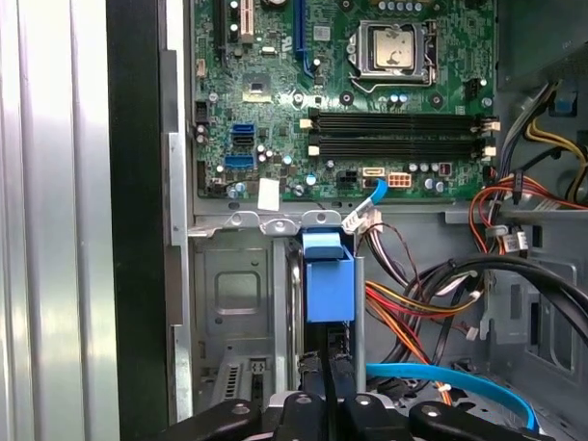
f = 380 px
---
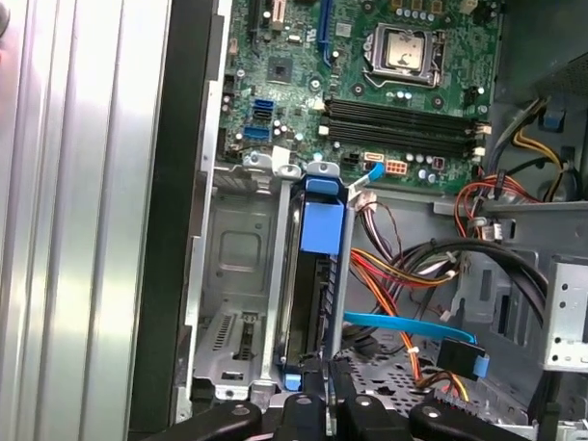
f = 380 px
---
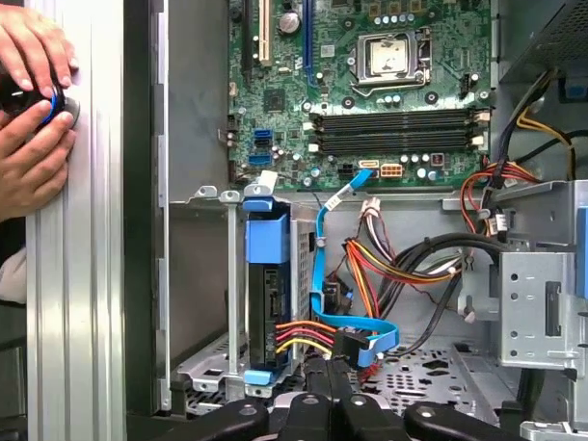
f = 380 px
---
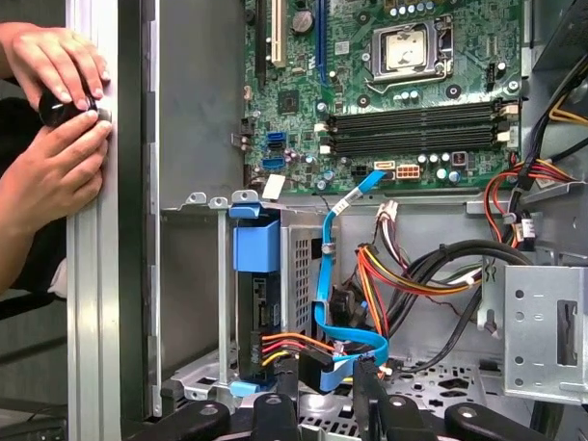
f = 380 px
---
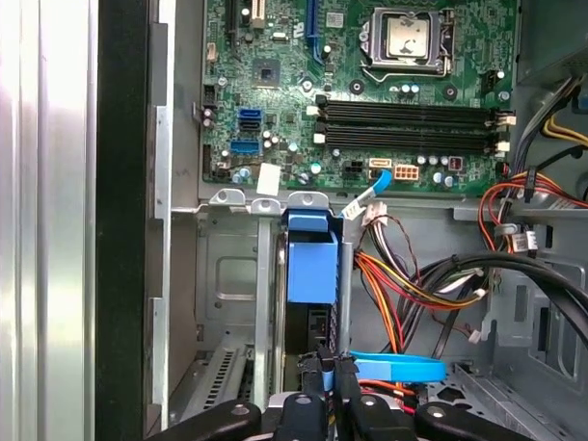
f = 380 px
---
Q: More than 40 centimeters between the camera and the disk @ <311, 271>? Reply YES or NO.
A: NO.
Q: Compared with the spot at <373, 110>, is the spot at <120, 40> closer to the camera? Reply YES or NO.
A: YES.
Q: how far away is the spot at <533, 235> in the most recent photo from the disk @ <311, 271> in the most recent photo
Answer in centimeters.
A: 19.3 centimeters.
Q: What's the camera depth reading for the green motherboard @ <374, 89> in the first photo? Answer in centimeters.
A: 30.5 centimeters.
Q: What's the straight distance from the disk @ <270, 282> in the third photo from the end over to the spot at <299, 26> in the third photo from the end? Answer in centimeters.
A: 26.6 centimeters.
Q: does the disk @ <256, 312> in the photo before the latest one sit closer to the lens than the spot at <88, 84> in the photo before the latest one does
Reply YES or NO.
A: YES.
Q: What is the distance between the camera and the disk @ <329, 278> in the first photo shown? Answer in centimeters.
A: 16.7 centimeters.
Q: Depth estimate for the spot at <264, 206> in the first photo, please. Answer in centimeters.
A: 24.6 centimeters.
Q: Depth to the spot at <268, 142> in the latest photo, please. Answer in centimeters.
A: 29.4 centimeters.
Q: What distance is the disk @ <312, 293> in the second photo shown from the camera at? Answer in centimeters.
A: 20.7 centimeters.
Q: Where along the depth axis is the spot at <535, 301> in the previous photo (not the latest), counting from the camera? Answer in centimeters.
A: 16.9 centimeters.
